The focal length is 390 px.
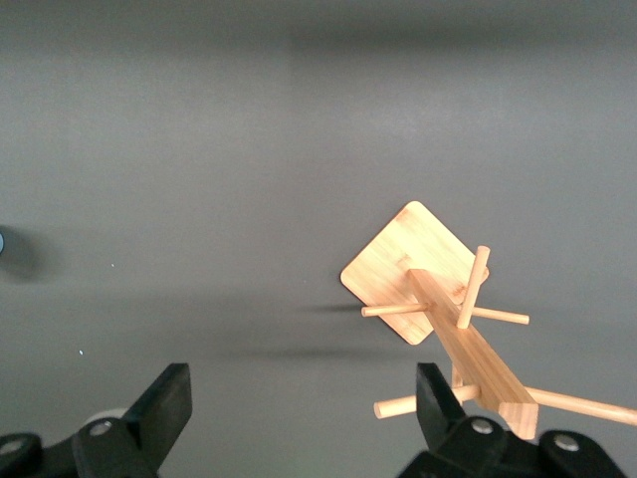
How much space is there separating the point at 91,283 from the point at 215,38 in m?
0.411

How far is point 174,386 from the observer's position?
5.34 inches

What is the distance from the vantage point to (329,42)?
53.1 cm

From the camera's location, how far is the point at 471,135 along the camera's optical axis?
544mm

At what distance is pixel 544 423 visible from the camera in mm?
607

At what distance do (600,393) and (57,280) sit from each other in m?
0.867

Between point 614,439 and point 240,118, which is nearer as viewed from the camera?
point 240,118

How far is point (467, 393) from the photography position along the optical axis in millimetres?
288

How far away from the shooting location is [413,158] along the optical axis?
0.552 meters

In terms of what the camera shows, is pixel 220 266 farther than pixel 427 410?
Yes

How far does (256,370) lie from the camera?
0.608 meters

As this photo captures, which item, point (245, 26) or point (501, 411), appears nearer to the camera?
point (501, 411)

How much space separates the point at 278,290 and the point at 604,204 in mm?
494

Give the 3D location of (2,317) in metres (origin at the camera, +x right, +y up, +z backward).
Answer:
(-0.506, -0.122, -0.606)

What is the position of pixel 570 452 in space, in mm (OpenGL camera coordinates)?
(60, -51, -91)

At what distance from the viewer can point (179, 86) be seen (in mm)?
545

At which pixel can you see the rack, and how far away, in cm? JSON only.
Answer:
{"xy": [413, 269], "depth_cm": 56.6}

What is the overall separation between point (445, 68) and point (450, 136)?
94 millimetres
